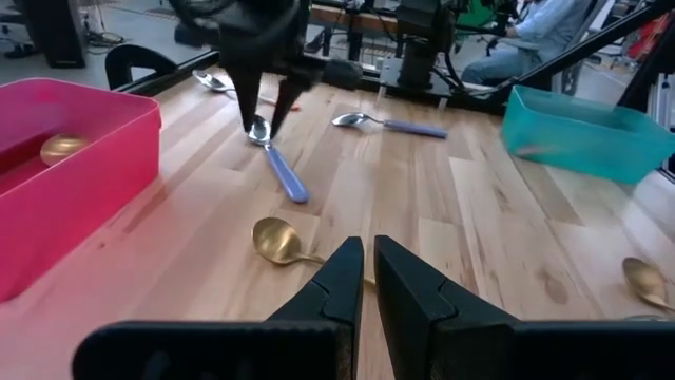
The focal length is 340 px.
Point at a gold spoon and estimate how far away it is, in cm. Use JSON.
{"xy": [277, 244], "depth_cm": 25.2}
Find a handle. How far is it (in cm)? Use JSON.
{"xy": [293, 188], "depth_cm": 31.8}
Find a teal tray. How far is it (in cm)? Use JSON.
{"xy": [592, 137], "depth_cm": 41.8}
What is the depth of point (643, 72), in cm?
52.1
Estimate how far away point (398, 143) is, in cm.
44.3
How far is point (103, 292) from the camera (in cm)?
20.7
